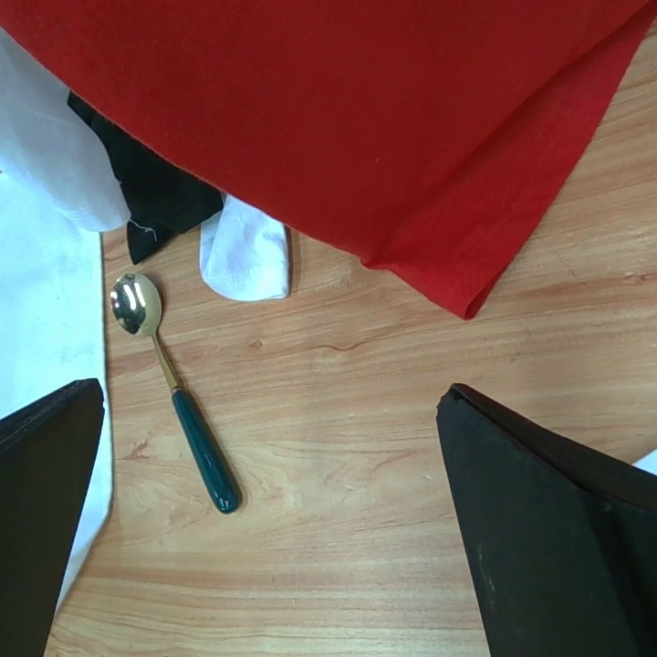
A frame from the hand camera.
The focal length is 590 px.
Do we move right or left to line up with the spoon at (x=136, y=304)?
left
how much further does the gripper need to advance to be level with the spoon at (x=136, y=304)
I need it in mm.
191
